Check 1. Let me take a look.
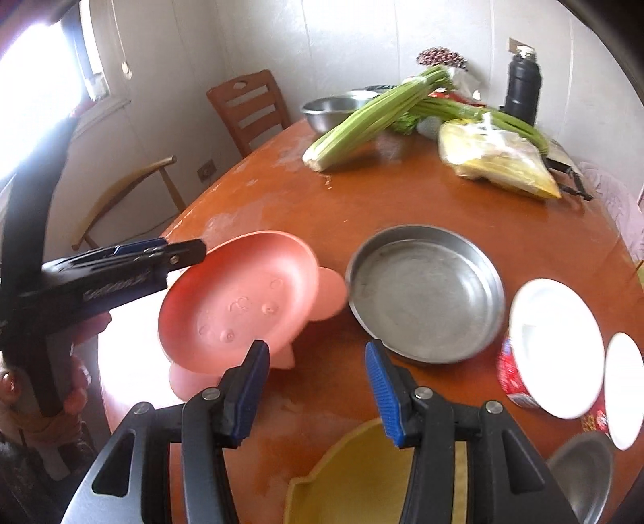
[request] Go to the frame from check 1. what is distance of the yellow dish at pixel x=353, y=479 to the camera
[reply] Along the camera's viewing axis, the yellow dish at pixel x=353, y=479 is 12.2 cm out.
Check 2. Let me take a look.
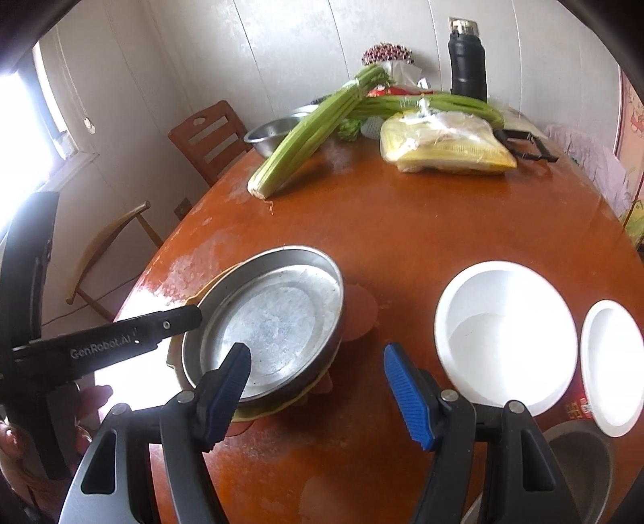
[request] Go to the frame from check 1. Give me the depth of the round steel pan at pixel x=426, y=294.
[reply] The round steel pan at pixel x=426, y=294 is at a depth of 20.3 cm.
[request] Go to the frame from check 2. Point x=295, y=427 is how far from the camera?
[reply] From the look of it, point x=295, y=427 is 16.2 cm from the camera.
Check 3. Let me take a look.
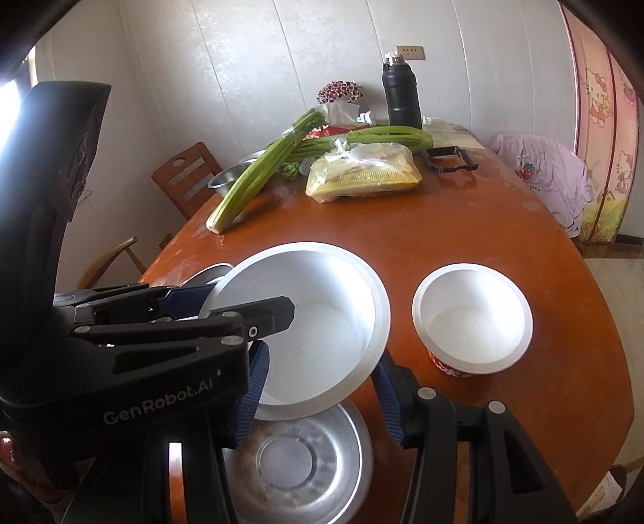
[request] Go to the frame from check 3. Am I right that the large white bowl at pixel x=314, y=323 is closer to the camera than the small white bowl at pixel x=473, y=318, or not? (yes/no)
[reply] Yes.
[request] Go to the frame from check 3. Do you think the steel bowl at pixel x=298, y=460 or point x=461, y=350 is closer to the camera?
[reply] When the steel bowl at pixel x=298, y=460 and point x=461, y=350 are compared by distance to the camera, the closer is the steel bowl at pixel x=298, y=460.
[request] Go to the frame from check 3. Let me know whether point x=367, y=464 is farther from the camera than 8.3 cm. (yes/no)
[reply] Yes.
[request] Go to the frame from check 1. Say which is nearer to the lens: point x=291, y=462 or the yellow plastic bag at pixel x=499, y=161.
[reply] Measured from the camera, the closer of point x=291, y=462 and the yellow plastic bag at pixel x=499, y=161 is point x=291, y=462.
